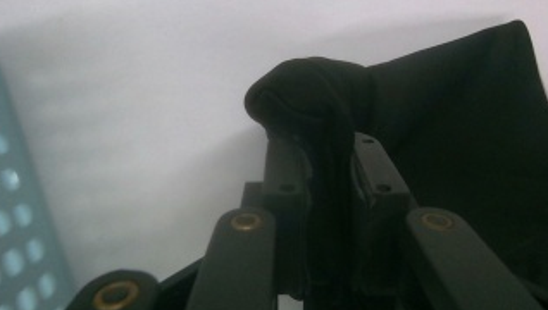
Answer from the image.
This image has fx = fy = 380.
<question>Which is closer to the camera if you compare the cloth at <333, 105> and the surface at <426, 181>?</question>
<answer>The cloth at <333, 105></answer>
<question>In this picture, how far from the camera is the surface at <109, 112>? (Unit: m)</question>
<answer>0.179 m</answer>
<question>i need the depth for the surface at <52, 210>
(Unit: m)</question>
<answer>0.179 m</answer>
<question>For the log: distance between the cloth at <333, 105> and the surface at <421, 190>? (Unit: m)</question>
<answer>0.094 m</answer>
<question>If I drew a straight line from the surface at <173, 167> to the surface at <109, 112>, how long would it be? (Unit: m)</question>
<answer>0.040 m</answer>
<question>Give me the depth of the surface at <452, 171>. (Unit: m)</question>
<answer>0.182 m</answer>
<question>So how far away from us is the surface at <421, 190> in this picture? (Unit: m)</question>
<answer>0.182 m</answer>
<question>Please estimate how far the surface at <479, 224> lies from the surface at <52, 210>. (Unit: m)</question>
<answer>0.204 m</answer>
